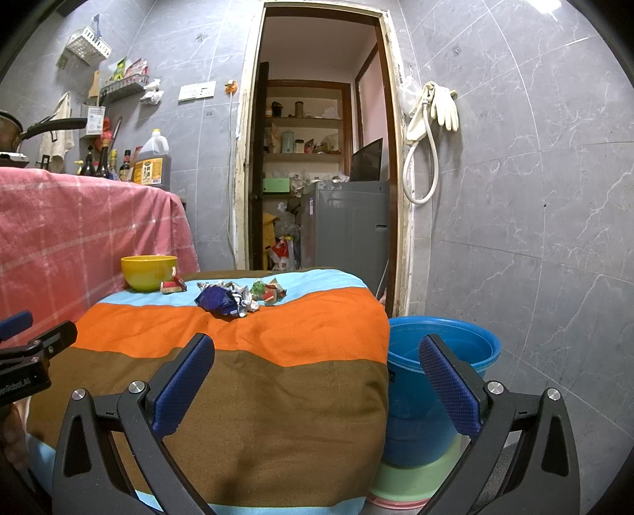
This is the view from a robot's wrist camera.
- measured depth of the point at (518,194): 50.1cm.
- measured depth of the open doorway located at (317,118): 201.5cm.
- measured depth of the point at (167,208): 65.6cm.
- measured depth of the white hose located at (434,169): 86.1cm.
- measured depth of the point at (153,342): 23.2cm.
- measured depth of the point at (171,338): 24.3cm.
